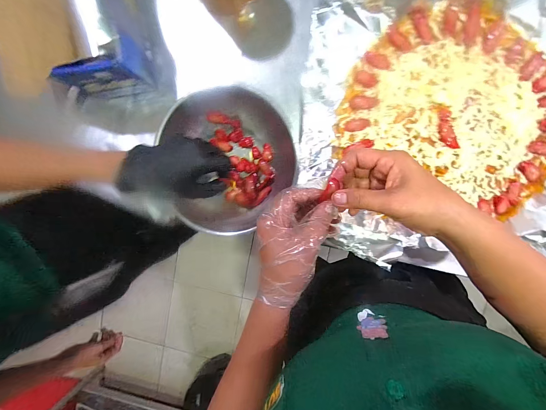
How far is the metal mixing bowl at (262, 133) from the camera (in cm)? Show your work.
Endpoints: (227, 85), (227, 235)
Physical size ~ 24.5 cm
Size in the image = 235 - 85 = 150 px
Focal length ~ 250 px
Distance from the camera = focal length * physical size / size in the image = 250 * 24.5 / 150 = 40.8 cm
